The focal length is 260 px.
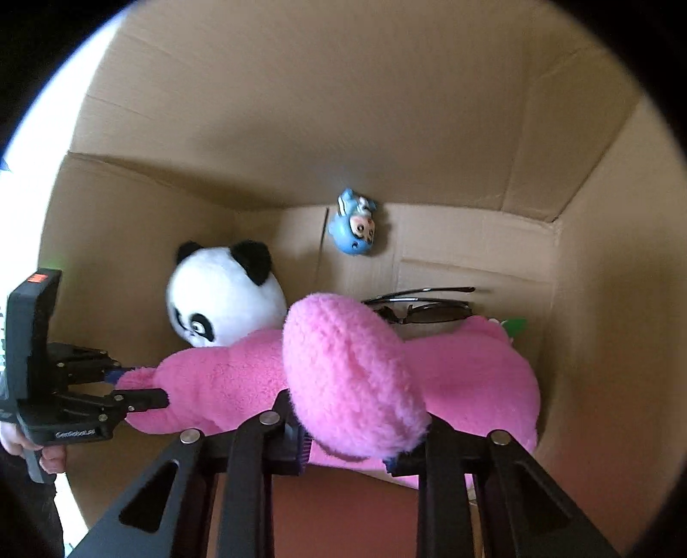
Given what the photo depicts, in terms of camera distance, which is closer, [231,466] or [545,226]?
[231,466]

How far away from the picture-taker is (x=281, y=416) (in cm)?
8.2

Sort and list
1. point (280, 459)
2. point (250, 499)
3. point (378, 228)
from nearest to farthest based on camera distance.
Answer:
1. point (250, 499)
2. point (280, 459)
3. point (378, 228)

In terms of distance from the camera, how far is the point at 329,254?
0.926ft

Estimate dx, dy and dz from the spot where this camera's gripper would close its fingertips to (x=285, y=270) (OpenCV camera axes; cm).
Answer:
(-7.0, -6.2, 17.7)

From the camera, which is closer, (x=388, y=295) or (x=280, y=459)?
(x=280, y=459)

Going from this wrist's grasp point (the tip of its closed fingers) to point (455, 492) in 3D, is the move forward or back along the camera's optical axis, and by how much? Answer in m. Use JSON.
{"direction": "back", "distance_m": 0.083}

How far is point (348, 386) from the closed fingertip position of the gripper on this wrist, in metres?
0.061

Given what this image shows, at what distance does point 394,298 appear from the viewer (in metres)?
0.245

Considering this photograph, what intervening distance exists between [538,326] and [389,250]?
0.161 meters

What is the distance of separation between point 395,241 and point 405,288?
0.155ft

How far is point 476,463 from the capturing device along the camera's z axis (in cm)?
6.2

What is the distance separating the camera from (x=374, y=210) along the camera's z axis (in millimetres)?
261

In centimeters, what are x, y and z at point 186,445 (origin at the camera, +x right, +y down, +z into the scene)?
(-4.9, 4.7, 6.1)

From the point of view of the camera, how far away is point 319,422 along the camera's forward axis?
0.070m

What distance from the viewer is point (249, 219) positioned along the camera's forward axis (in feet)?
1.109

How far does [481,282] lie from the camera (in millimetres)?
214

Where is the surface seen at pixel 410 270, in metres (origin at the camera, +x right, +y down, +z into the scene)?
(0.063, -0.020, 0.243)

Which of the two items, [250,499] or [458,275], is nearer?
[250,499]

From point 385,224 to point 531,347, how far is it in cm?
18.5

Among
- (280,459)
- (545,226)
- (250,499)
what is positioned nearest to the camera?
(250,499)

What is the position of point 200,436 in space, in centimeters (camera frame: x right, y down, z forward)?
(-4.6, 4.7, 6.7)

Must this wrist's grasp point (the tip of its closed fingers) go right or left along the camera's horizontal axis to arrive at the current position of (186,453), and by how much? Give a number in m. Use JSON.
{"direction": "left", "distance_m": 0.048}

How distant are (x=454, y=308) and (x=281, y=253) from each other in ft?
0.670

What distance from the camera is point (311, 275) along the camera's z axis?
291 millimetres

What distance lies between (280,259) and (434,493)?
29.5 centimetres
